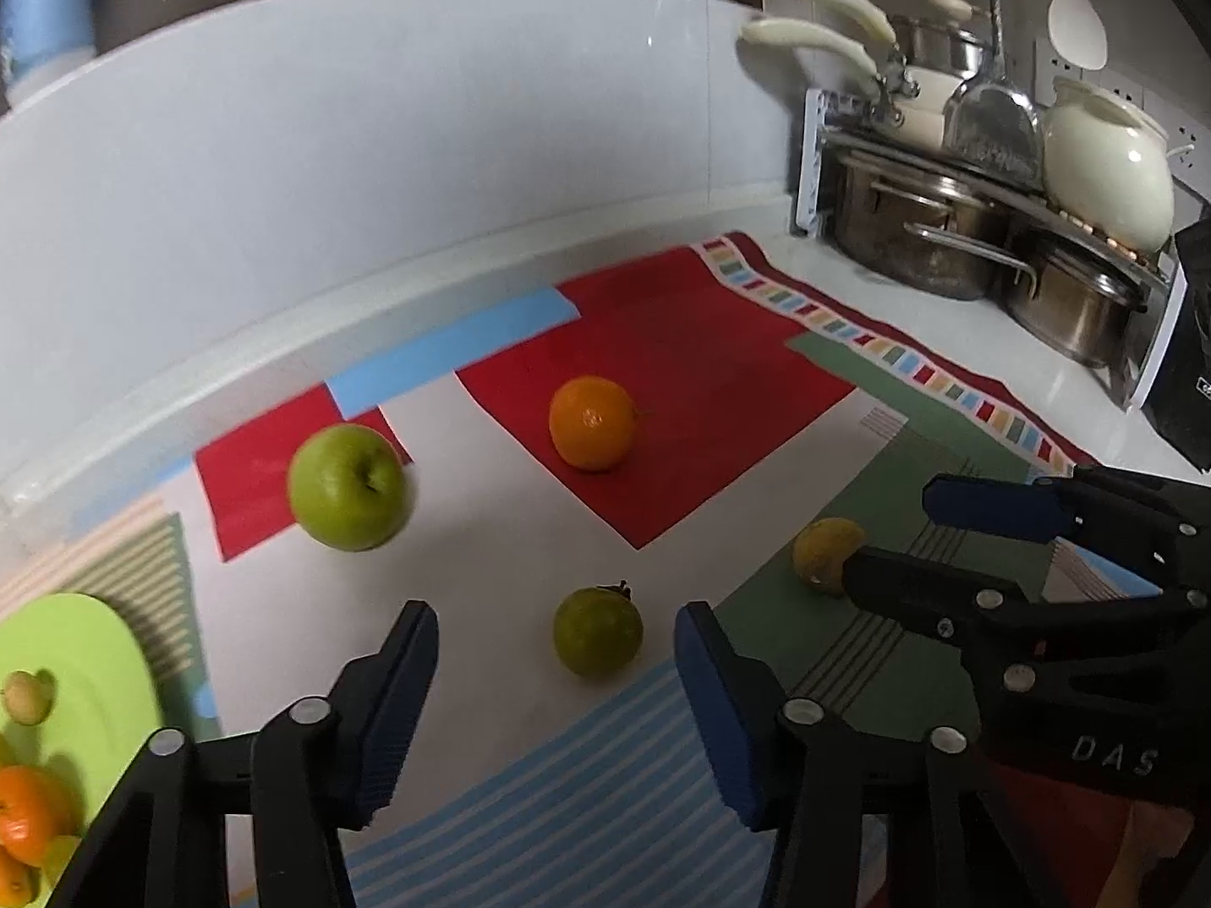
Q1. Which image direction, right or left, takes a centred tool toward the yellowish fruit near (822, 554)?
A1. Right

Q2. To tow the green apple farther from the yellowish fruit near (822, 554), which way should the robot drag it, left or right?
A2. Left

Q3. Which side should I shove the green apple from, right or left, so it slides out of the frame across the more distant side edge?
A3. Left

